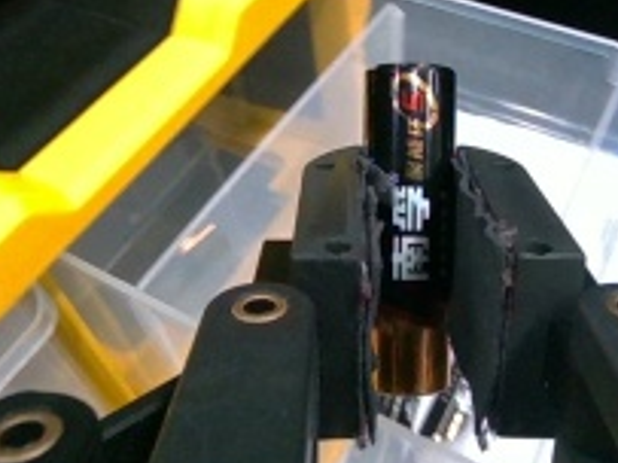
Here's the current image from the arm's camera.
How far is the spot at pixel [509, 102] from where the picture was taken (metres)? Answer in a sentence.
The camera sees the spot at pixel [509, 102] at a depth of 0.192 metres.
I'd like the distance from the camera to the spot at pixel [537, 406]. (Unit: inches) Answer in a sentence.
In this image, the depth of the spot at pixel [537, 406] is roughly 3.2 inches.
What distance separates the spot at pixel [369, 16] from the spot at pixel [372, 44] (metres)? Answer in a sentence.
distance from the spot at pixel [369, 16] to the spot at pixel [372, 44] is roughly 0.021 metres
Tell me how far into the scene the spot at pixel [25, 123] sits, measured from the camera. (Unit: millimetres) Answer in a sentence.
The depth of the spot at pixel [25, 123] is 146 millimetres.
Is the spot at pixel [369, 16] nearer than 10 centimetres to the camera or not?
No.
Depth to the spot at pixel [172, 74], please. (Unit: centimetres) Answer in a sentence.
Measured from the camera, the spot at pixel [172, 74] is 15.2 centimetres away.
